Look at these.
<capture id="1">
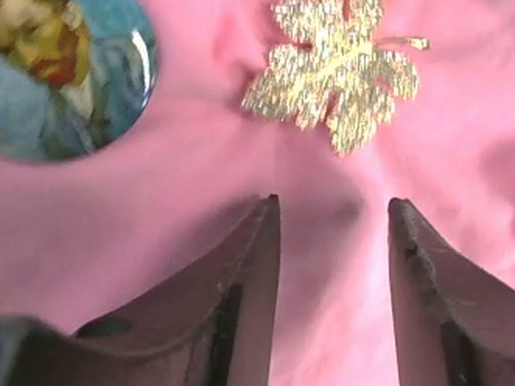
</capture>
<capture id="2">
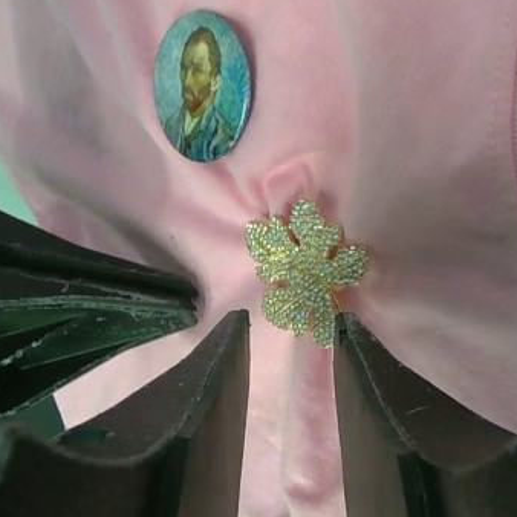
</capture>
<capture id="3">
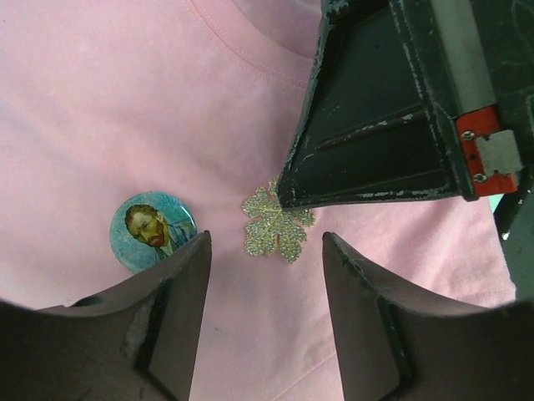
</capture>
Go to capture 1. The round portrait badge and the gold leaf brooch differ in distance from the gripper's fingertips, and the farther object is the round portrait badge.
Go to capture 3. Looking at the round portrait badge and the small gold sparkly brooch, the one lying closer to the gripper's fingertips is the small gold sparkly brooch.
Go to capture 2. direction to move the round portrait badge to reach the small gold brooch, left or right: right
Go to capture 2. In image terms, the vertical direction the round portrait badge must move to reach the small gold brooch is down.
